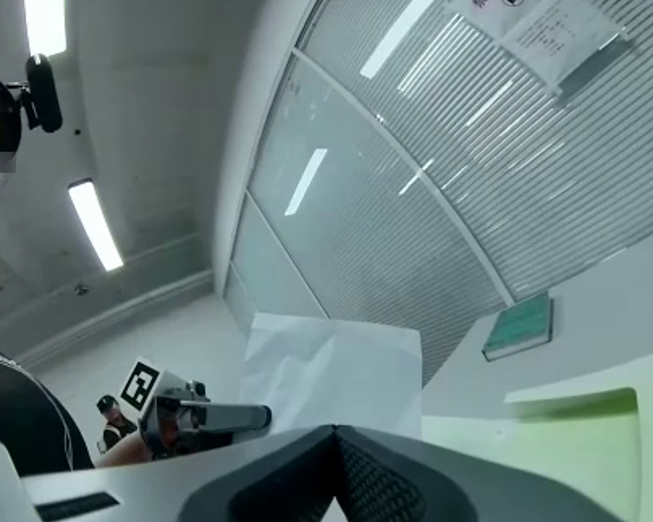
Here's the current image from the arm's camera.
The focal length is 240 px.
camera-nearest of the folder located at (519, 325) and pixel (194, 328): The folder located at (519, 325)
the sheet located at (327, 362) / the folder located at (519, 325) distance: 55 centimetres
straight-line distance pixel (445, 241) to pixel (353, 220): 51 centimetres
